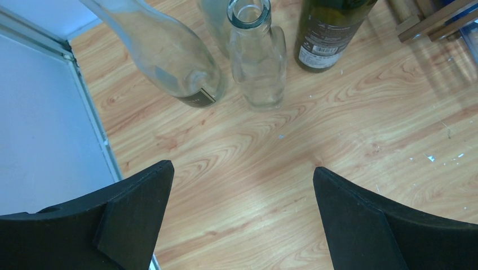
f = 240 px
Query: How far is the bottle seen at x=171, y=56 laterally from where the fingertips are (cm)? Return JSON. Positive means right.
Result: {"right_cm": -7.7}
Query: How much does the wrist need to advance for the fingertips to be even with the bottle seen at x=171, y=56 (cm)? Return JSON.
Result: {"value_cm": 14.5}
